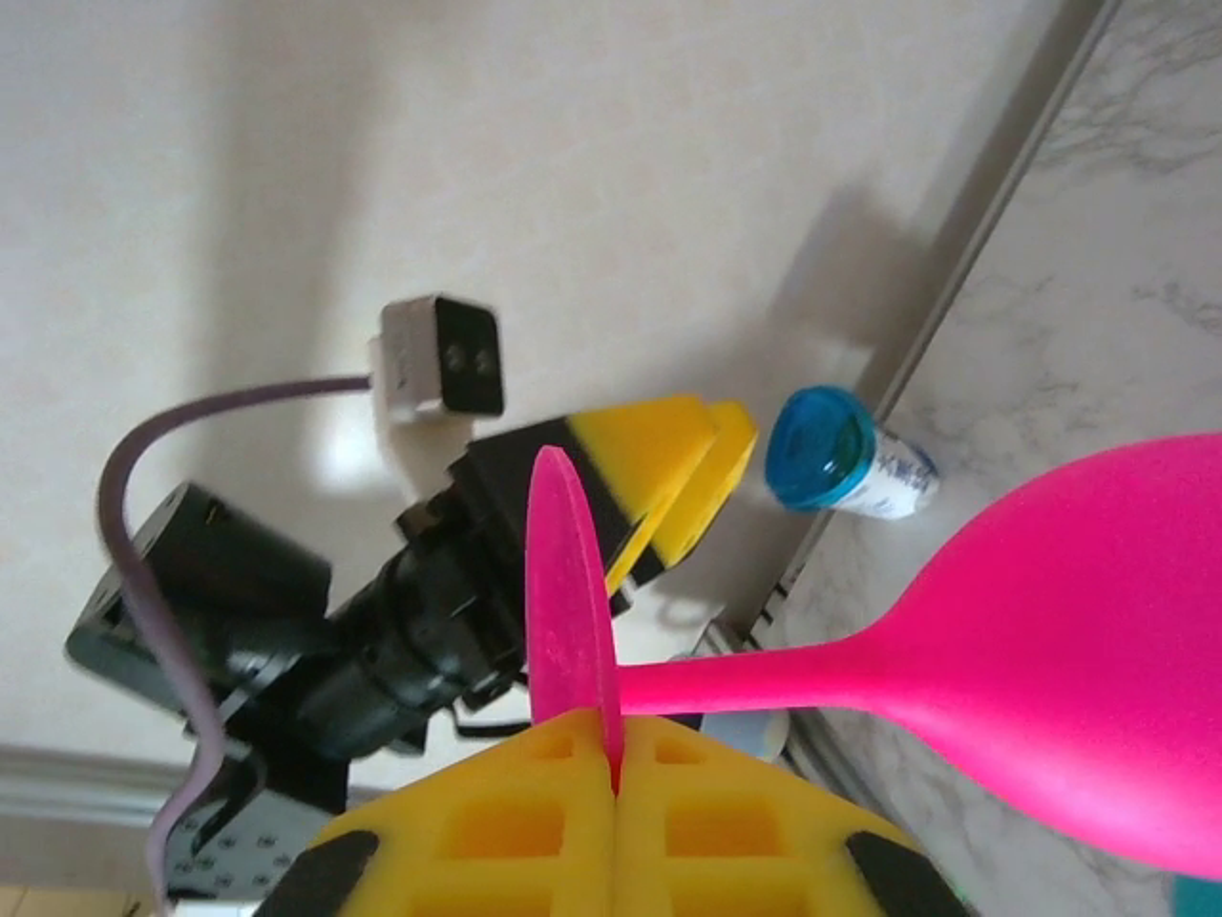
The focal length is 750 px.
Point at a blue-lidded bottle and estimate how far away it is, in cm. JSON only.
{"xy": [833, 459], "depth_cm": 54.1}
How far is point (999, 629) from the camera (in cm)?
11.6
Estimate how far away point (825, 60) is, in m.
0.588
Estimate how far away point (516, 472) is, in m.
0.214
